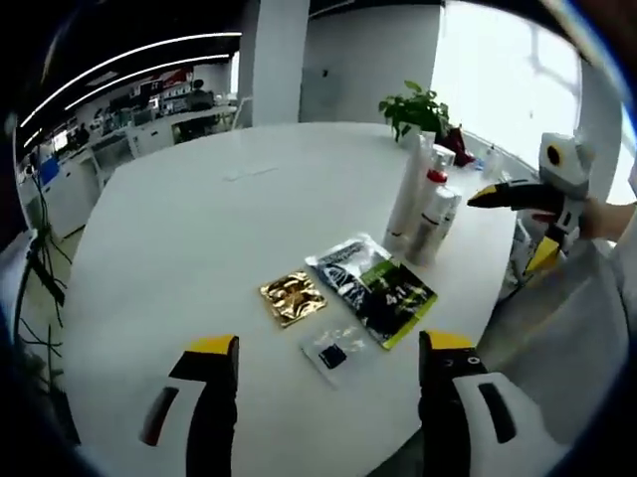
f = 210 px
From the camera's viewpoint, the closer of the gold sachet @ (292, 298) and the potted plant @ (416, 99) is the gold sachet.
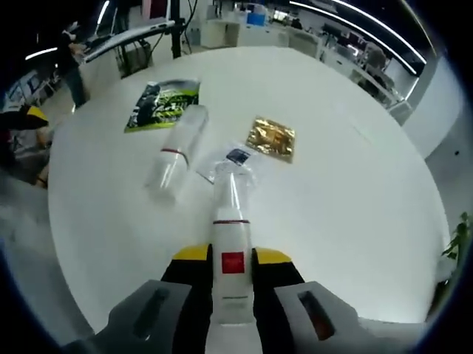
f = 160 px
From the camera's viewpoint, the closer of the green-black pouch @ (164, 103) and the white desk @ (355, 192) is the white desk.
